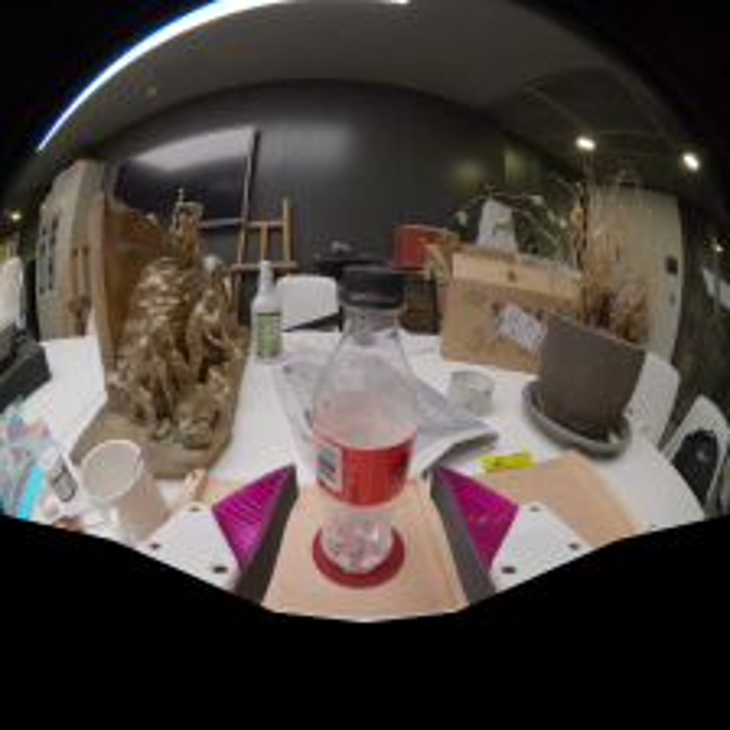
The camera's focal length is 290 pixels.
Moving straight at a fixed speed, which of the bottle at x=366, y=395 or the potted plant would take the camera fewer seconds to touch? Format: JSON
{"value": "the bottle"}
For the slowest grab of the potted plant, should the gripper parked at the left or right edge of the picture be used? Format: JSON
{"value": "left"}
Trimming a strip off just one side edge, which side, right or left, would you crop to cut out the bottle at x=366, y=395 but keep the potted plant? Format: JSON
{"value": "left"}
Which way should the wrist camera pan, left or right, to bring the dark pot at x=588, y=379 to the middle of the image? Format: JSON
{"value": "right"}
